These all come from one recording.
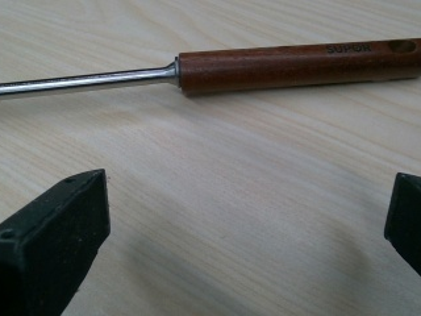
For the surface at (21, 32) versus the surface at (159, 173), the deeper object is the surface at (21, 32).
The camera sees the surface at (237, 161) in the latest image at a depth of 12.1 cm.
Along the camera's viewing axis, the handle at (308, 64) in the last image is 12.7 cm out.
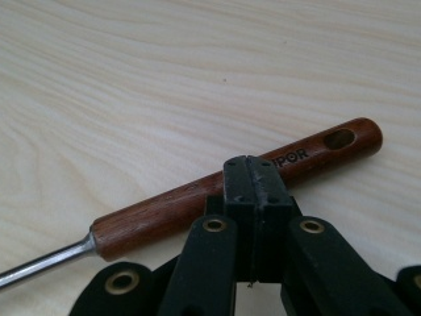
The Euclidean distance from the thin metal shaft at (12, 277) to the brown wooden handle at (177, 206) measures 7.8 cm.
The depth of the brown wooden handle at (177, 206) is 9.5 cm.
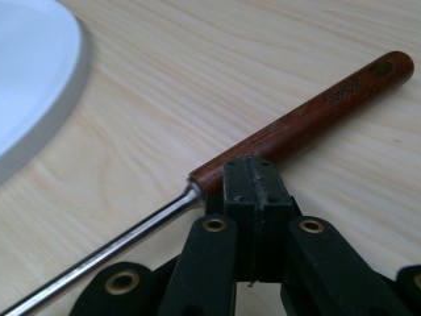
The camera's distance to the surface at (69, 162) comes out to 14.6 cm.
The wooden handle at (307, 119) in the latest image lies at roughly 12.7 cm from the camera.
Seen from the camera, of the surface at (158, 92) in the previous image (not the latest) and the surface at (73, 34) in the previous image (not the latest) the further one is the surface at (73, 34) in the previous image (not the latest).
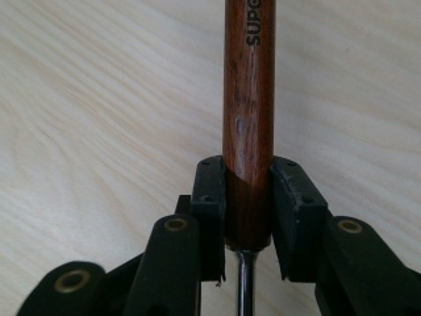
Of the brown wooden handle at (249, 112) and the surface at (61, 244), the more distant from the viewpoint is the surface at (61, 244).
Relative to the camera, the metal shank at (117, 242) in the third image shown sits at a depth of 9.4 cm.
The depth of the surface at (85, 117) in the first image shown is 13.3 cm.
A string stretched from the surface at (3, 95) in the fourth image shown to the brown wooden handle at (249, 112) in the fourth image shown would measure 15.2 cm.
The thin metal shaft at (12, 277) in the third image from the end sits 11.6 cm from the camera.
